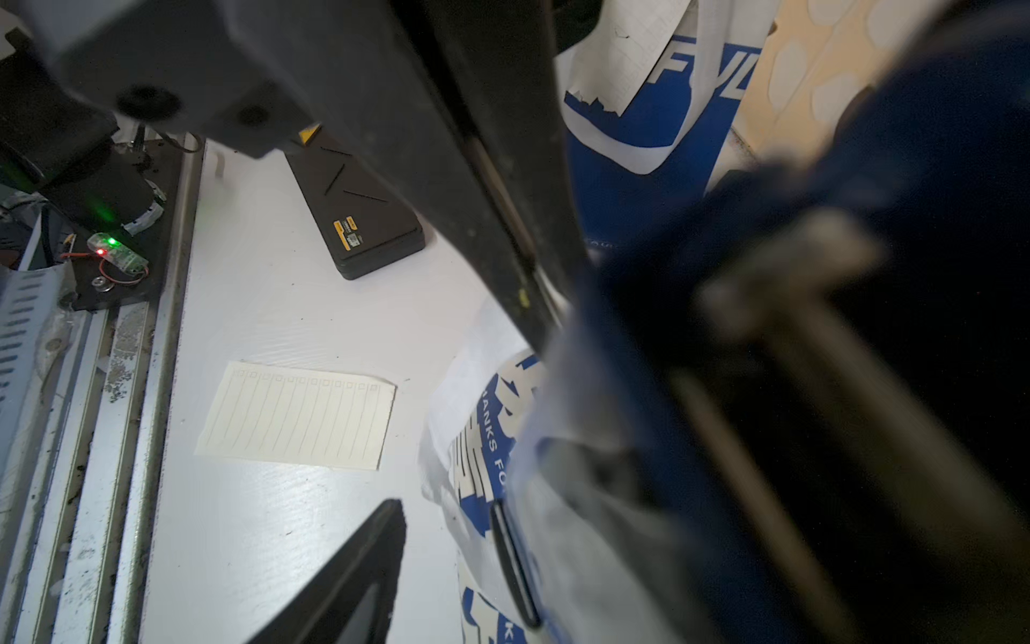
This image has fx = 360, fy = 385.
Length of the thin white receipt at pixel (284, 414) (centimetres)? 14.4
